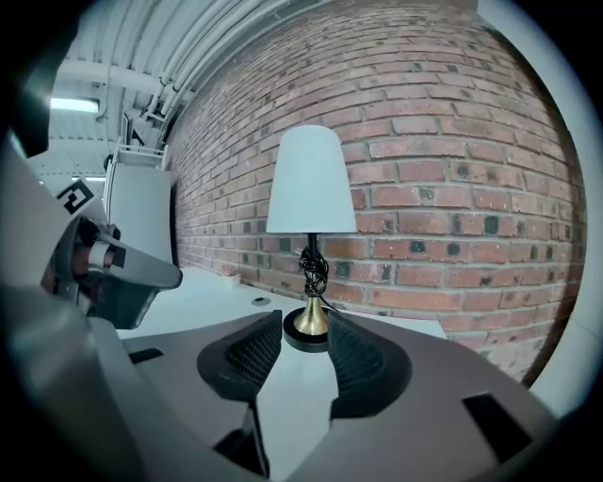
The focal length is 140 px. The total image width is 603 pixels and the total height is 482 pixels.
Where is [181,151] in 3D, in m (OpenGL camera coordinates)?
(-1.151, 0.855, -0.968)

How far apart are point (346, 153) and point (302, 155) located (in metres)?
0.195

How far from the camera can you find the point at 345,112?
0.303 meters

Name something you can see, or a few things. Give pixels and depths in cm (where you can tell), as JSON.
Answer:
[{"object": "dark cord", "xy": [313, 266]}, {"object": "white shade", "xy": [311, 180], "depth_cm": 18.8}]

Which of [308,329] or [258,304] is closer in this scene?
[308,329]

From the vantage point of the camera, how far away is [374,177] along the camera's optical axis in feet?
0.966

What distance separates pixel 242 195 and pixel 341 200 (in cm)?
45.1

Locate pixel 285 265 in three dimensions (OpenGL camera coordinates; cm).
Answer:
(-5.2, -7.9, -43.9)

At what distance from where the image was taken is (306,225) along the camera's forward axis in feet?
0.600

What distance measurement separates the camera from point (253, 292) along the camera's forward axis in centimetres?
47.8

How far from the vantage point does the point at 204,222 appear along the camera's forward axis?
0.700m

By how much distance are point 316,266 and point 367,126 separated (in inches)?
14.38

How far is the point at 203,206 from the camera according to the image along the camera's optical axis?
69.6 cm

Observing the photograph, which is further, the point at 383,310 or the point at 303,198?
the point at 383,310

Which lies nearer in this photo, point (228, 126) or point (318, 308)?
point (318, 308)

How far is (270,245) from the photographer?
46.4cm

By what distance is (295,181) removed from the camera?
0.193 metres

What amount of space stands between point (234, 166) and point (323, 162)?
52.1cm
